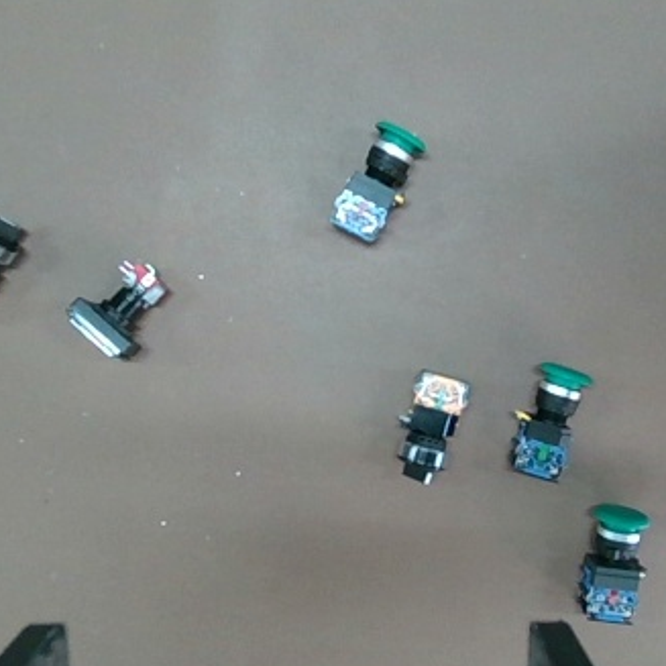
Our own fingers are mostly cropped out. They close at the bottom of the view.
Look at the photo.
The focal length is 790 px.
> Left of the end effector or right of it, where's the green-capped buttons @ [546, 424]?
right
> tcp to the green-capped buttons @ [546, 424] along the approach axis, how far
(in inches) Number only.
15.1
